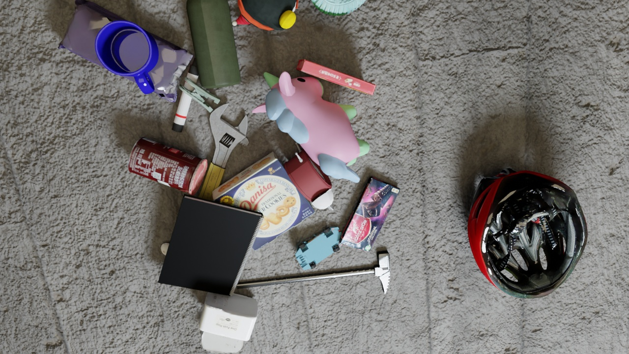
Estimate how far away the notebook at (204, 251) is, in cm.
85.8
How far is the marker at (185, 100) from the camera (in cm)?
81.7
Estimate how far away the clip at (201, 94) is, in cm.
80.5
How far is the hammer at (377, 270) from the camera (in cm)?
95.5
